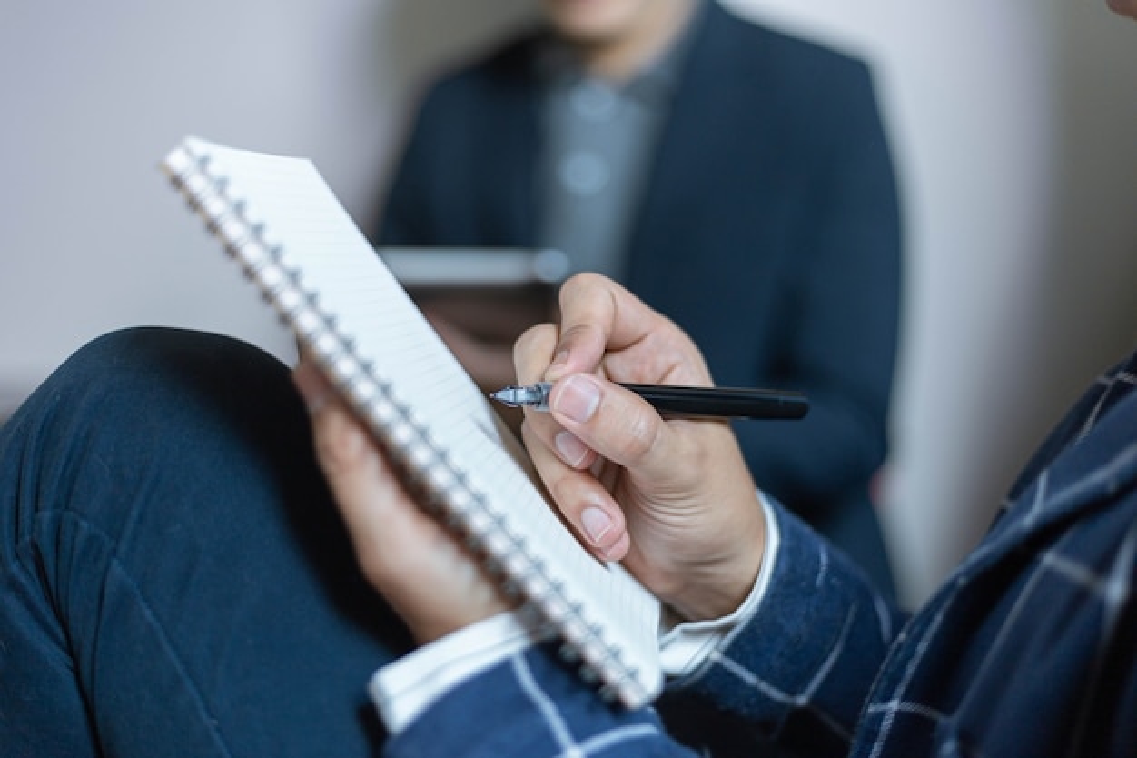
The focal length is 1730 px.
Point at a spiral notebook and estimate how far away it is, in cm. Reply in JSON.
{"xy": [418, 398], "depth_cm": 50.4}
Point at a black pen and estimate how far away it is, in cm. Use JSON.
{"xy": [683, 400], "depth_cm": 61.9}
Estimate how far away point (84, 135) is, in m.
0.712
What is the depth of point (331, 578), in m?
0.571
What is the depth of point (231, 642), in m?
0.551
